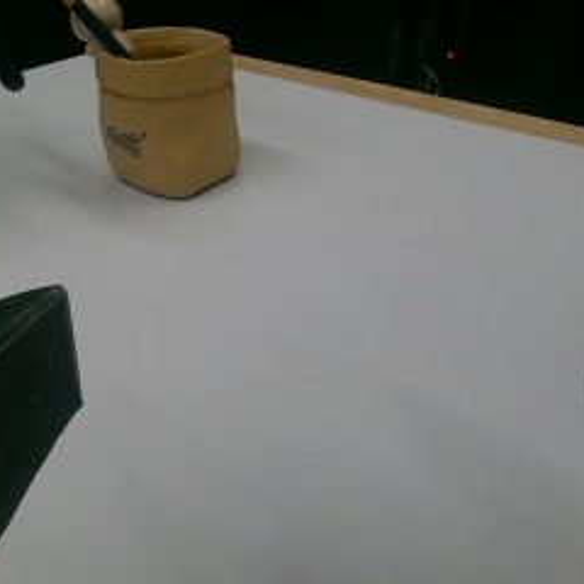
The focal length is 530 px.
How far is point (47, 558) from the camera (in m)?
0.143
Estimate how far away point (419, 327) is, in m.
0.214
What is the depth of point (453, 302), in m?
0.226
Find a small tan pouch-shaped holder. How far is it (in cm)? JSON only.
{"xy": [169, 122], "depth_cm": 27.7}
